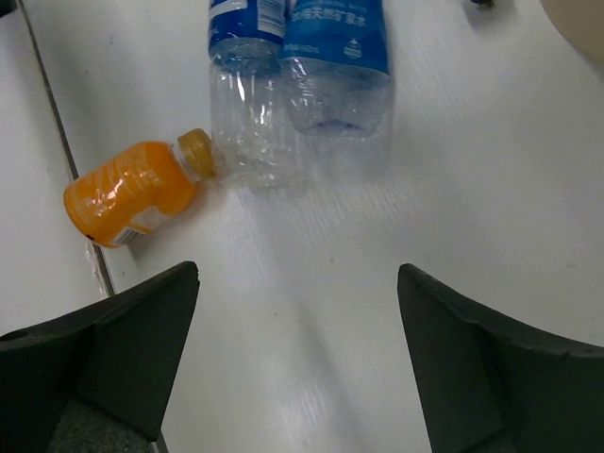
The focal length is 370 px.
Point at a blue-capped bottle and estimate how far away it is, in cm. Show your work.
Position in the image: (334, 54)
Edge pixels: (283, 68), (388, 68)
Apparent size = 388 - 283 = 105 px
Physical size ≈ 7.5 cm
Depth = focal length * physical size / apparent size = 370 * 7.5 / 105 = 26.4 cm
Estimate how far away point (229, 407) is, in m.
0.296
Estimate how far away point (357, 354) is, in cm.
27.3
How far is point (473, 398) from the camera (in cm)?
8.1
